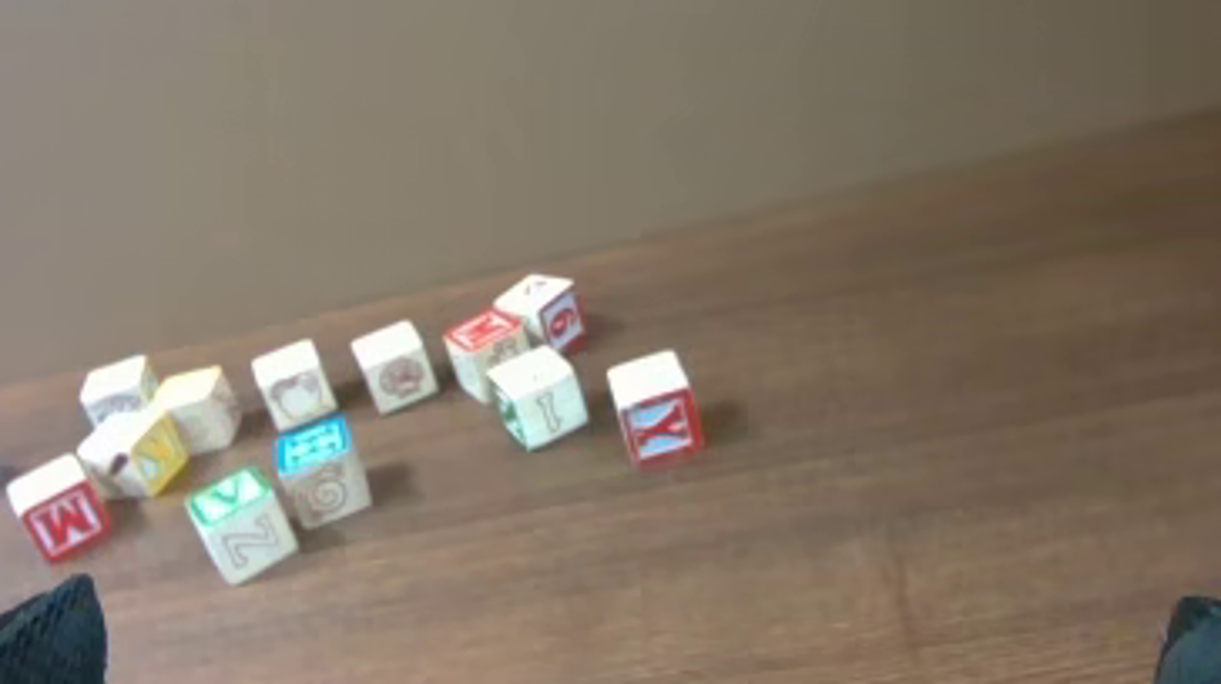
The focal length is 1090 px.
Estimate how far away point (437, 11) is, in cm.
58.8
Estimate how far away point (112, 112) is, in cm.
60.4
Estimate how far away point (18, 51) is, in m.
0.588
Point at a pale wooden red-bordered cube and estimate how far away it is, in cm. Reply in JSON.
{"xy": [652, 390], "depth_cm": 43.4}
